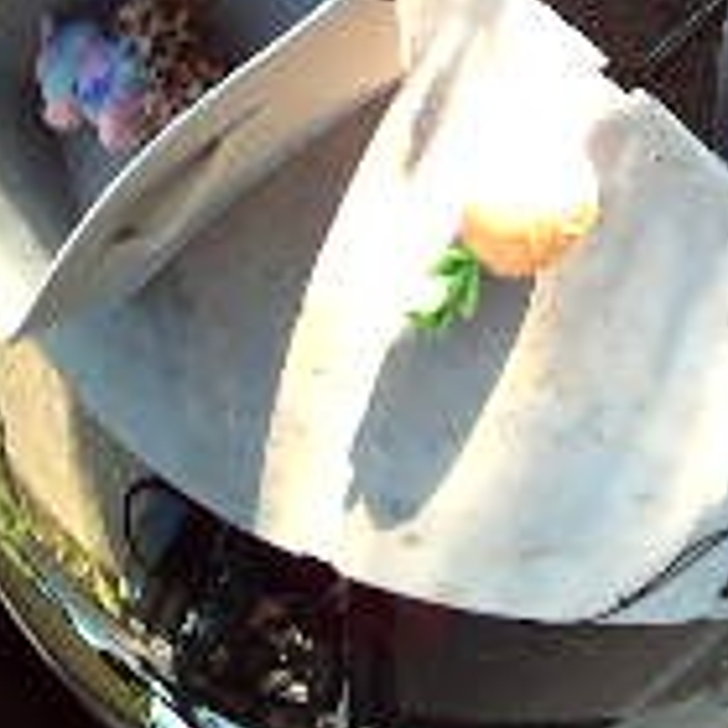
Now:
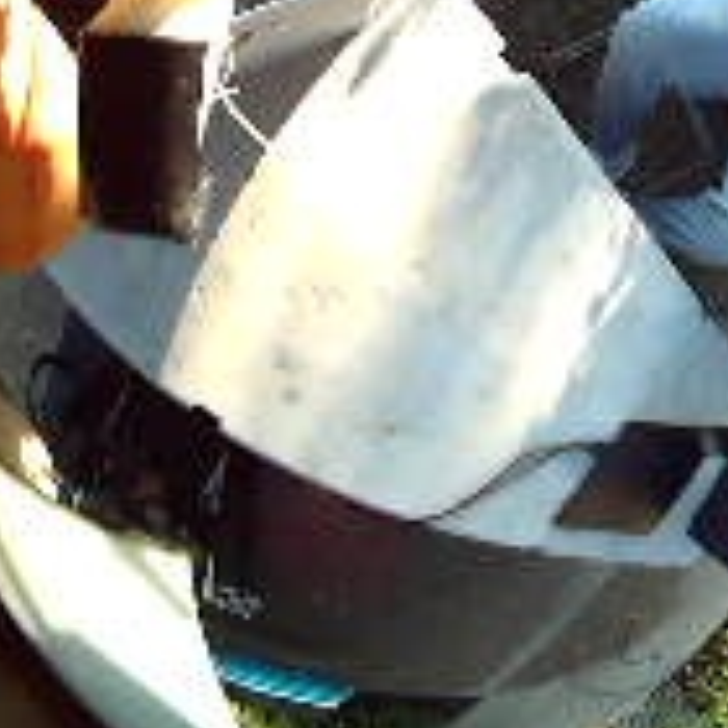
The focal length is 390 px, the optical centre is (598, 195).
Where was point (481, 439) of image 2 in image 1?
[644, 541]
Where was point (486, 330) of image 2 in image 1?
[641, 430]
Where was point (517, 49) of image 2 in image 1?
[613, 60]
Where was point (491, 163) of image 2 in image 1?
[619, 227]
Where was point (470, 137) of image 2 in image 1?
[586, 199]
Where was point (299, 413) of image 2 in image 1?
[424, 554]
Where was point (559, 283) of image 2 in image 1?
[725, 354]
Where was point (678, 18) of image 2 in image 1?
out of view
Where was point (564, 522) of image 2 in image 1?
out of view
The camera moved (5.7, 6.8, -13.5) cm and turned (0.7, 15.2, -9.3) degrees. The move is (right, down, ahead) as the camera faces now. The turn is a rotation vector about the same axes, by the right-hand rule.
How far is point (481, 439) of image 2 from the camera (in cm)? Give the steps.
Match in image 1: (644, 541)
Lens distortion: too large to triangulate
Depth by eye ≈ 49.7 cm
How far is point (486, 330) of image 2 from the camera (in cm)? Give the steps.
Match in image 1: (641, 430)
Lens distortion: too large to triangulate
Depth by eye ≈ 49.5 cm
